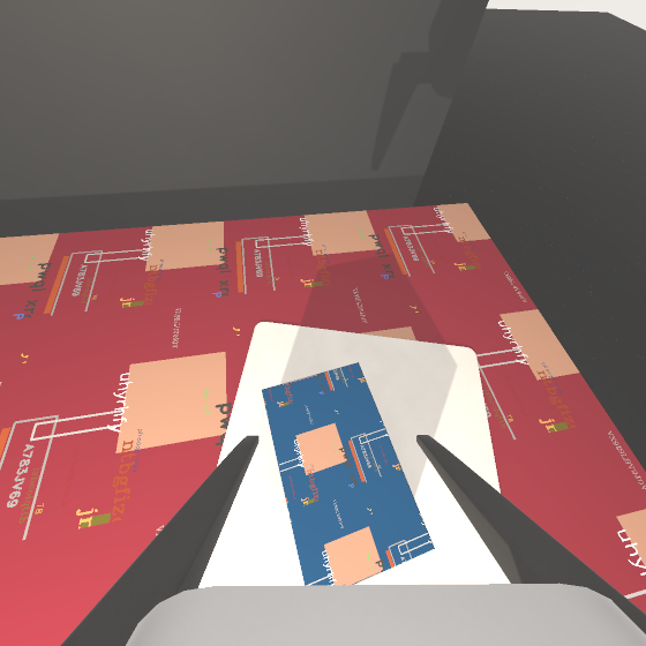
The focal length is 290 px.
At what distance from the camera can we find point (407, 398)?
0.299 meters

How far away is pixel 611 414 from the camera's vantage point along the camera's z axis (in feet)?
3.188

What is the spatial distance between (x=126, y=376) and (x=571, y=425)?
45.1 centimetres

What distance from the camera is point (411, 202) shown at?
0.667 meters

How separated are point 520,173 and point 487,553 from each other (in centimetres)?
204.8

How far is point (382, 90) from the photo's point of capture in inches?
18.37

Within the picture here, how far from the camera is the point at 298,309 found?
0.349 meters

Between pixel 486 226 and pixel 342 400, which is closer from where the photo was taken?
pixel 342 400

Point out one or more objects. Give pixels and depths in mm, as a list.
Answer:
- box (342, 479): 195 mm

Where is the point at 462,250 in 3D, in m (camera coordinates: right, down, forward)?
(0.197, -0.102, 0.417)

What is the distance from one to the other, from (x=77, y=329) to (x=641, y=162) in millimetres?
2895

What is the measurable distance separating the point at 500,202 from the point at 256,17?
155.7 cm

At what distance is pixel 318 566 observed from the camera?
171mm

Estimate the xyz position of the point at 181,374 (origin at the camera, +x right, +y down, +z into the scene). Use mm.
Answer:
(-144, 52, 300)

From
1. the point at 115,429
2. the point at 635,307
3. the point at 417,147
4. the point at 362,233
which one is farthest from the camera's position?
the point at 635,307

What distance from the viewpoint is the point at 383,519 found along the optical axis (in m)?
0.185

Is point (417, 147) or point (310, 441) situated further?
point (417, 147)

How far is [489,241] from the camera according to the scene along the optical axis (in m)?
0.430
